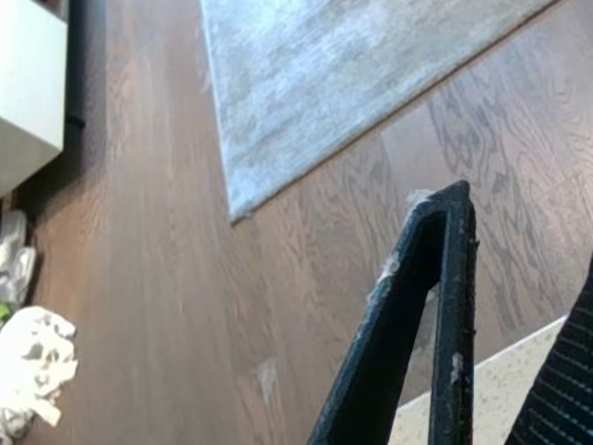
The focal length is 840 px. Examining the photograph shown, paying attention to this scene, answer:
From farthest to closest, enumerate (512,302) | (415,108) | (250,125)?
(250,125) > (415,108) > (512,302)

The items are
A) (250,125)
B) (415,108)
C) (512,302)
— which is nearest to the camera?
(512,302)

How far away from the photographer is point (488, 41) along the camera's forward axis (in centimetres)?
185.6

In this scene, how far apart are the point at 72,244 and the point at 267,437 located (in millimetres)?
1127

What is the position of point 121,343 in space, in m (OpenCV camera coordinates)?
(-0.439, 0.318, 2.325)

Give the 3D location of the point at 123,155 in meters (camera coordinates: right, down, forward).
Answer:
(-0.498, -0.199, 2.708)

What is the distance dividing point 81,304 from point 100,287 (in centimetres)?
8.6

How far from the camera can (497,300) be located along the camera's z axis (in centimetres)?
153.4

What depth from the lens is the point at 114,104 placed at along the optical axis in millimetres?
2893

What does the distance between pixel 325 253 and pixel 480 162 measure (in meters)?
0.427

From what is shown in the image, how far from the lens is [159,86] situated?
2746mm

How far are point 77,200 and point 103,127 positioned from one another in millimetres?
257

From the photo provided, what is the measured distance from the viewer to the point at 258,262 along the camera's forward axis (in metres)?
2.077

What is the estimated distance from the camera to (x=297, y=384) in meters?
1.824

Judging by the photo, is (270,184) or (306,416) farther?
(270,184)

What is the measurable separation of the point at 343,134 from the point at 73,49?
5.085 feet

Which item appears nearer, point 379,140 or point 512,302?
point 512,302

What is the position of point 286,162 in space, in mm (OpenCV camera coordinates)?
(-15, -152, 2167)

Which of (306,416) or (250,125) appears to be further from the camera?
(250,125)

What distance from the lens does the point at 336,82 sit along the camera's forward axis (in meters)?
2.165

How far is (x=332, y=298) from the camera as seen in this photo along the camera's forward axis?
1.855 metres

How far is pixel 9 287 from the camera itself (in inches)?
108.31

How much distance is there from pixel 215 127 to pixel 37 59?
0.792m
